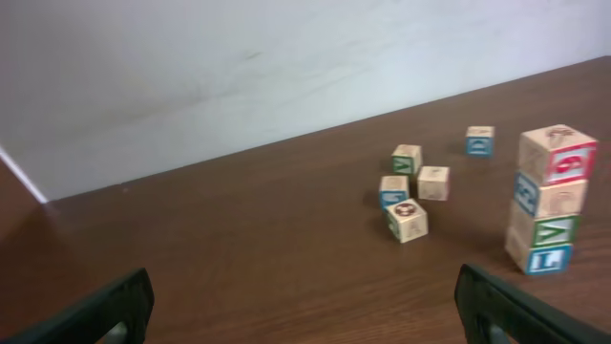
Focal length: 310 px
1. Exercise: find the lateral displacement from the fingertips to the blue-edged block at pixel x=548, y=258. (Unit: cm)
right: 19.8 cm
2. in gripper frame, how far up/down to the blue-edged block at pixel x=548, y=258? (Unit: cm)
down: 10.1 cm
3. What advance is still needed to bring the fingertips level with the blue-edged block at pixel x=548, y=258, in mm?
about 124 mm
